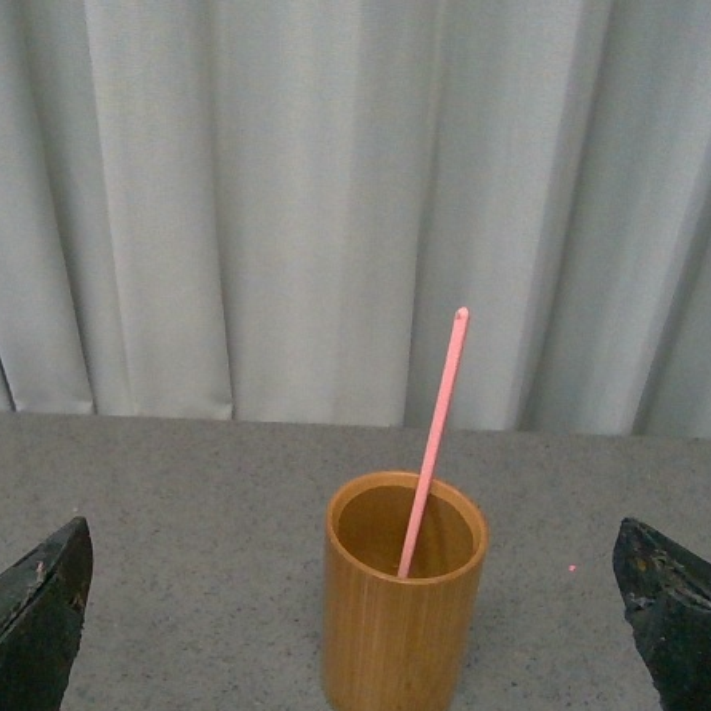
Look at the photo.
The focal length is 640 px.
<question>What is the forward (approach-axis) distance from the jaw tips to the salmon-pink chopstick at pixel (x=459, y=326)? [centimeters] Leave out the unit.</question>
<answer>23</answer>
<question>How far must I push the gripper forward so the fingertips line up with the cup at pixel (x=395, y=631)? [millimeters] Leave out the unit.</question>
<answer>135</answer>
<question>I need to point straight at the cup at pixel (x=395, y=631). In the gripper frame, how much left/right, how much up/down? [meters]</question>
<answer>right: 0.04, then down: 0.19</answer>
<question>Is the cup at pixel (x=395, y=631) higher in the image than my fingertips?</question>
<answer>no</answer>
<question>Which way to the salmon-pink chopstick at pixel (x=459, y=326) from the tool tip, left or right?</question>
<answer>right</answer>
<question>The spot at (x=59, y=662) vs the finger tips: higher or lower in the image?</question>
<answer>lower</answer>
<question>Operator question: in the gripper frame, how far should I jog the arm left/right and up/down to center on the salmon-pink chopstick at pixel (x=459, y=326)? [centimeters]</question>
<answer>right: 8, then down: 7</answer>
